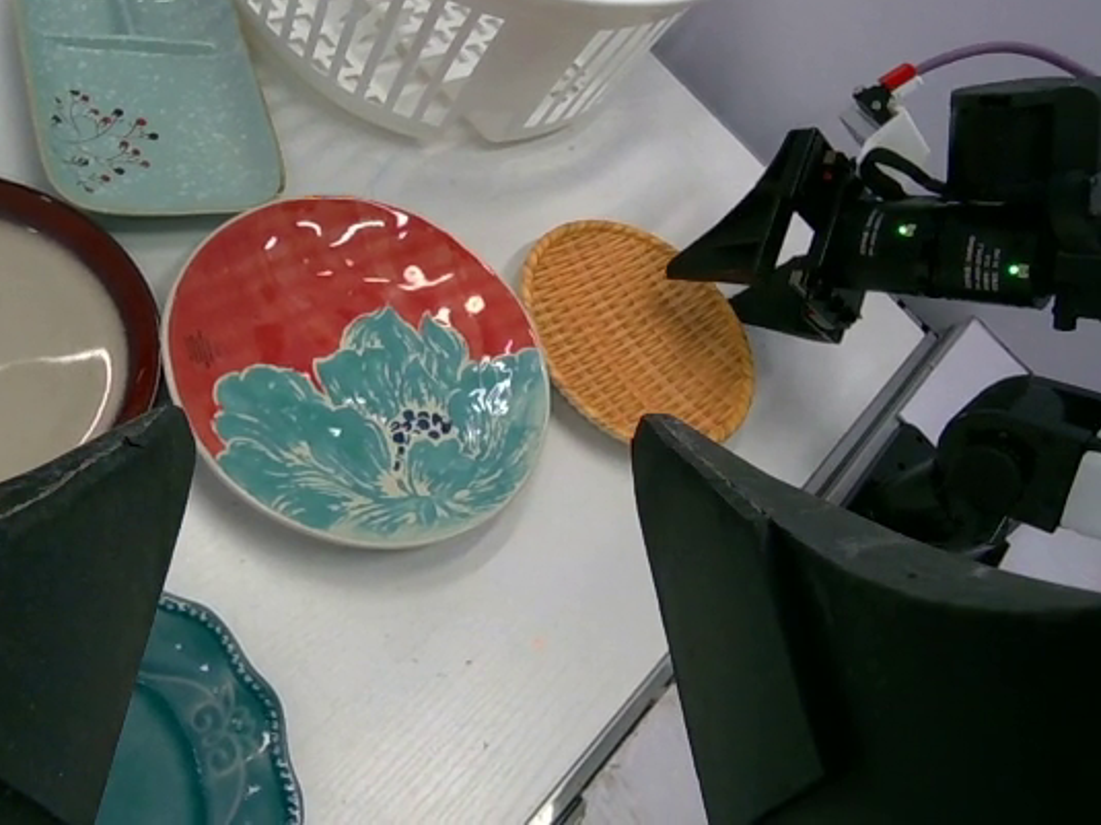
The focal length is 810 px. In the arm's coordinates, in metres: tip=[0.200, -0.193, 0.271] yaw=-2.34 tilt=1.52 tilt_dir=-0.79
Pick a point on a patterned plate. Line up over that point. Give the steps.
Patterned plate: at (359, 381)
Where the gripper would land: (197, 697)
Gap right in the image ≈ 0.059 m
Gap up in the image ≈ 0.169 m
Image right, in the arm's axes = (cos(yaw), sin(yaw)) = (cos(-2.34), sin(-2.34)) = (-0.696, -0.718)
Image up, in the arm's axes = (-sin(yaw), cos(yaw)) = (0.718, -0.696)
Move = gap right · image right + gap up · image up = 0.059 · (-0.696, -0.718) + 0.169 · (0.718, -0.696) = (0.080, -0.160) m
Goal = tip + move = (0.200, -0.193) + (0.080, -0.160) = (0.280, -0.353) m
Distance to move = √(0.080² + (-0.160)²) = 0.179 m
Lined up already (within 0.02 m)? 0.179 ≥ 0.02, so no
